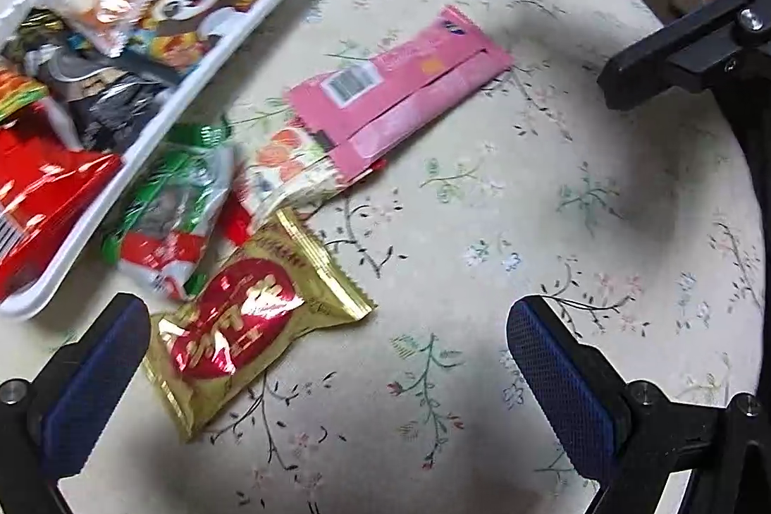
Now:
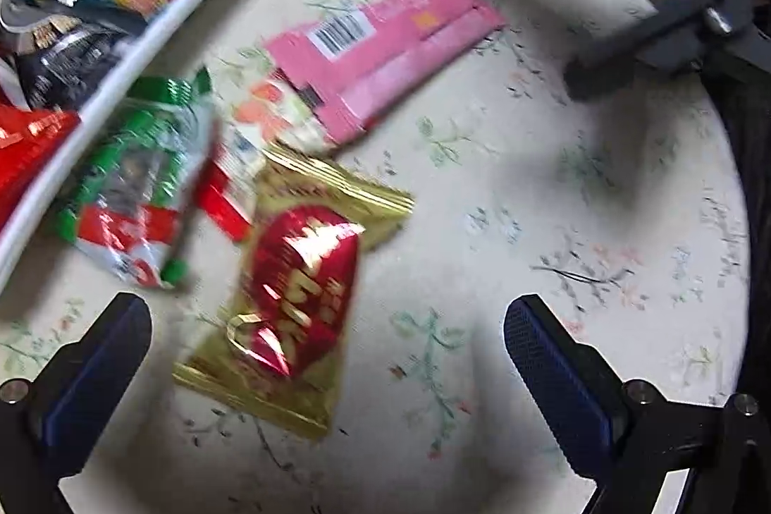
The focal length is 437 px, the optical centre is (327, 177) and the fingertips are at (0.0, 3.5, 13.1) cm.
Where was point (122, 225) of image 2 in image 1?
[157, 249]
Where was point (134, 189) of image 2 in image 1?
[168, 218]
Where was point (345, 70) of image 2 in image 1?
[354, 117]
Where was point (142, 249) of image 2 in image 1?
[171, 267]
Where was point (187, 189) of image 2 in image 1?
[210, 218]
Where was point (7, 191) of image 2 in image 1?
[60, 218]
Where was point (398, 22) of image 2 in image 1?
[405, 69]
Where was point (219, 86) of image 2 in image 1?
[247, 132]
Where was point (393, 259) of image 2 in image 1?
[394, 286]
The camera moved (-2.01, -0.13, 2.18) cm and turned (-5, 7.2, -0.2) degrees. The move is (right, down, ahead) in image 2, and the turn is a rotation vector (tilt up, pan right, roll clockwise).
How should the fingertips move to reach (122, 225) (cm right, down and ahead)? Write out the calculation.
Same point in image 1: (157, 249)
Lens distortion: too large to triangulate
Depth by eye: about 14.3 cm
Right of the camera: about -7.3 cm
Down from the camera: about 1.7 cm
From the fingertips = (right, down, depth) - fingertips = (-7.3, 1.7, 14.3) - (0.0, 3.5, 13.1) = (-7.3, -1.8, 1.2) cm
Is that point where the fingertips would close? no
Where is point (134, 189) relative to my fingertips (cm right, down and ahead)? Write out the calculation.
Same point in image 1: (168, 218)
Lens distortion: too large to triangulate
Depth by eye: about 14.9 cm
Right of the camera: about -7.1 cm
Down from the camera: about 0.4 cm
From the fingertips = (right, down, depth) - fingertips = (-7.1, 0.4, 14.9) - (0.0, 3.5, 13.1) = (-7.1, -3.1, 1.8) cm
Is that point where the fingertips would close? no
